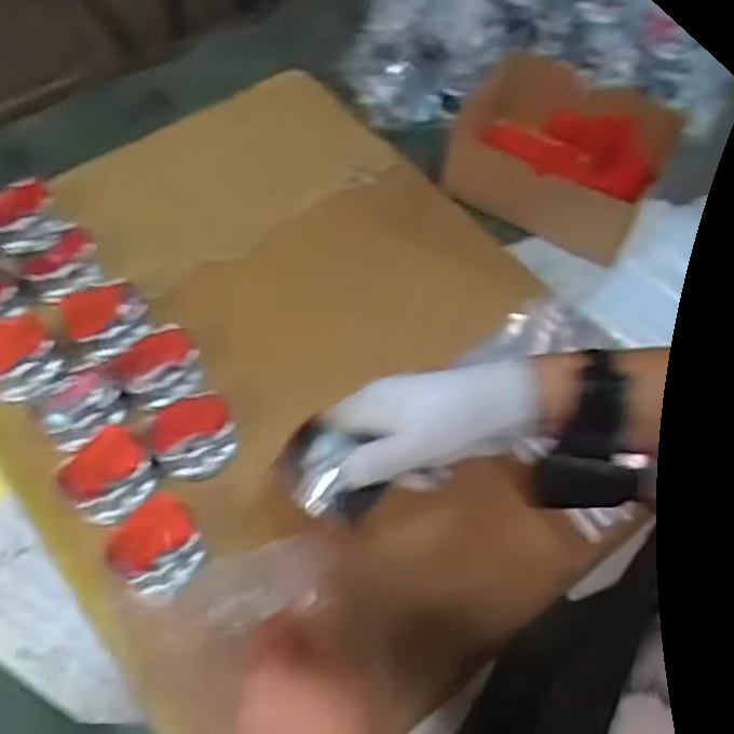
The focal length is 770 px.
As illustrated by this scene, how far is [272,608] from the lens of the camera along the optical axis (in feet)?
1.836

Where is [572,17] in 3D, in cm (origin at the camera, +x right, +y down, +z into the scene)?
(22.6, -38.3, 84.4)

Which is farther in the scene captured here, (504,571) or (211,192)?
(211,192)

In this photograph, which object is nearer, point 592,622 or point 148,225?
point 592,622

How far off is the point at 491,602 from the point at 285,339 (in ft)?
1.015

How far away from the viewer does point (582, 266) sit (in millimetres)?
781

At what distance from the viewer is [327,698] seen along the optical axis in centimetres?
43.8

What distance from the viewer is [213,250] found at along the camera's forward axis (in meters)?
0.753

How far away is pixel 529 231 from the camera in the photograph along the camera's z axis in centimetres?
79.5

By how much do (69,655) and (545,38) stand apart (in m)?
0.761

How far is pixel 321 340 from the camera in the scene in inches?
29.79

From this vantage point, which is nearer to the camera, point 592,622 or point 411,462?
point 411,462

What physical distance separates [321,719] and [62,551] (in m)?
0.292

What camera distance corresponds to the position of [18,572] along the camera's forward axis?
606mm

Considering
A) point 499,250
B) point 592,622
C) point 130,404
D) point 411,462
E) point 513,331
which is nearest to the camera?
point 411,462

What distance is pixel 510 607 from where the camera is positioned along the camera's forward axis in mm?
616

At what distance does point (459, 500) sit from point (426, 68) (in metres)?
0.488

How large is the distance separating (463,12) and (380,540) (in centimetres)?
58.2

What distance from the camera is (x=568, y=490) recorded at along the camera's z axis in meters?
0.473

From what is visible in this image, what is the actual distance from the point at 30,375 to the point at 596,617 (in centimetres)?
50.0

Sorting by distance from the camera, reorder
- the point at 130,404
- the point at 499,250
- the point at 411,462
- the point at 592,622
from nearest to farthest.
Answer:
the point at 411,462 < the point at 592,622 < the point at 130,404 < the point at 499,250

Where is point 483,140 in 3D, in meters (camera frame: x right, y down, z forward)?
(0.118, -0.230, 0.783)

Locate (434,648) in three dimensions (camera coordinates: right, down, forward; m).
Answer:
(0.052, 0.218, 0.598)
